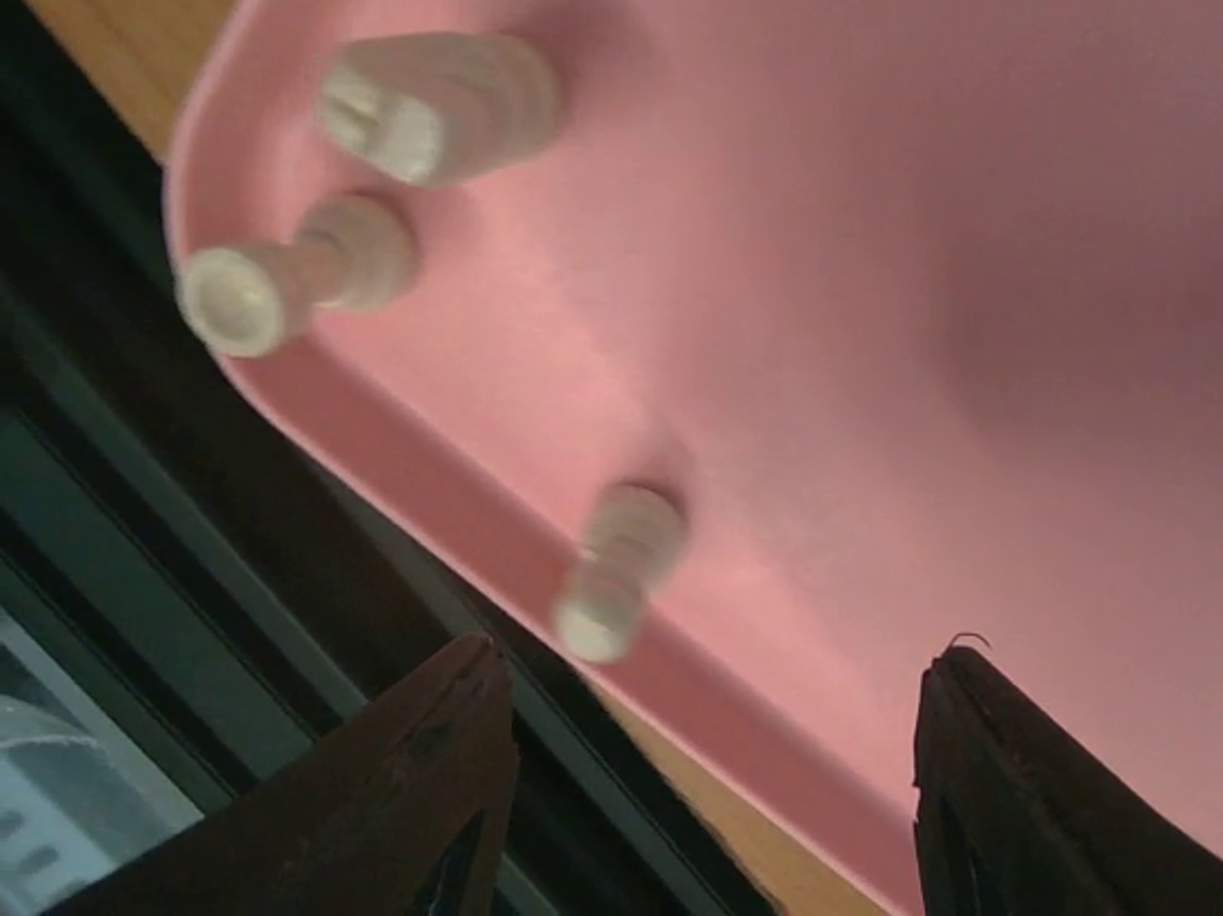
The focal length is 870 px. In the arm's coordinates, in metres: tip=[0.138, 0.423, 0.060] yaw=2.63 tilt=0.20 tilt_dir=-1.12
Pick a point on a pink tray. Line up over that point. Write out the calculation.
Pink tray: at (966, 227)
Where the gripper would land: (767, 515)
Offset right in the picture ≈ 0.025 m
Offset up in the picture ≈ 0.045 m
Picture right, in the arm's axes = (cos(yaw), sin(yaw)) = (cos(2.63), sin(2.63)) = (-0.872, 0.490)
Picture up, in the arm's axes = (-sin(yaw), cos(yaw)) = (-0.490, -0.872)
Move = offset right * picture right + offset up * picture up = 0.025 * (-0.872, 0.490) + 0.045 * (-0.490, -0.872) = (-0.044, -0.027) m
Goal = tip + move = (0.138, 0.423) + (-0.044, -0.027) = (0.094, 0.396) m
Distance to move = sqrt((-0.044)^2 + (-0.027)^2) = 0.052 m
Lined up to begin with (within 0.02 m)? 0.052 >= 0.02, so no
